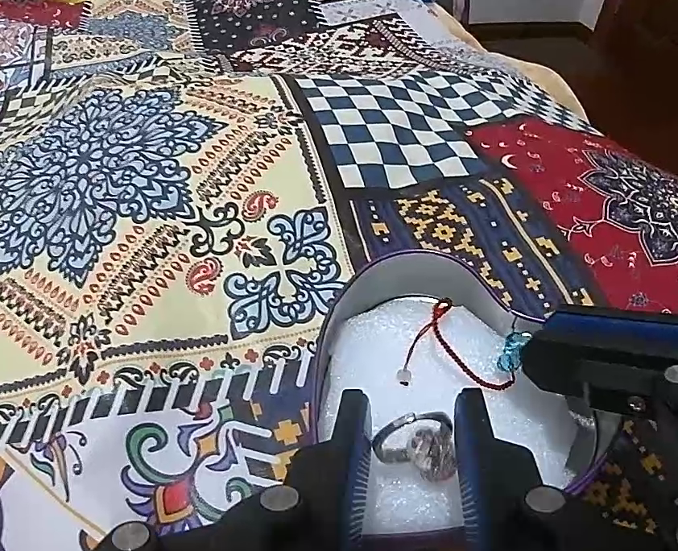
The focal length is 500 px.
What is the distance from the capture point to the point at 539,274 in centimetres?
20.1

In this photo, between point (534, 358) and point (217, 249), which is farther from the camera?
point (217, 249)

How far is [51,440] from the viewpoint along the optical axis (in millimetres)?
146

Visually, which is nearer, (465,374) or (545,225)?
(465,374)

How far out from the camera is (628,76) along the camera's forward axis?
5.405 feet

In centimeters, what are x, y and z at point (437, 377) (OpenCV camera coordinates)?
(3.2, 3.3, 15.6)

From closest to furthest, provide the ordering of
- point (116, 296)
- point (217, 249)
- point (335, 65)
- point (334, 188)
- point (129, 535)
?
point (129, 535)
point (116, 296)
point (217, 249)
point (334, 188)
point (335, 65)

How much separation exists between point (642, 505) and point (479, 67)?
0.39 meters

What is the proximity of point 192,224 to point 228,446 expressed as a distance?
9.5 cm

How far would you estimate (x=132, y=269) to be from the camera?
0.615 feet

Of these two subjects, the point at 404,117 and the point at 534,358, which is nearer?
the point at 534,358

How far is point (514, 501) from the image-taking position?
7.6 cm

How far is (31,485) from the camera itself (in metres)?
0.13

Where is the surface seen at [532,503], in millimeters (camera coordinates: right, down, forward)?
(31, 38, 72)

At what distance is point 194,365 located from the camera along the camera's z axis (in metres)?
0.17

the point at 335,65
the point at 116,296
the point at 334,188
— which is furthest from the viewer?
the point at 335,65

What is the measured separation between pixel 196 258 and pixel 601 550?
0.582ft

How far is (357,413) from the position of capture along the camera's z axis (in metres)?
0.11

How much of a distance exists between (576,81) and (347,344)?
182.7cm

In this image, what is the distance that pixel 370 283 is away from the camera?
6.66 inches

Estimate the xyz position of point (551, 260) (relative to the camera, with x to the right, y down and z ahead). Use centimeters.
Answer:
(9.3, -0.7, 20.4)

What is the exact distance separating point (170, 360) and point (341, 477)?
10.6 centimetres

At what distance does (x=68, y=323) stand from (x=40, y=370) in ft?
0.07
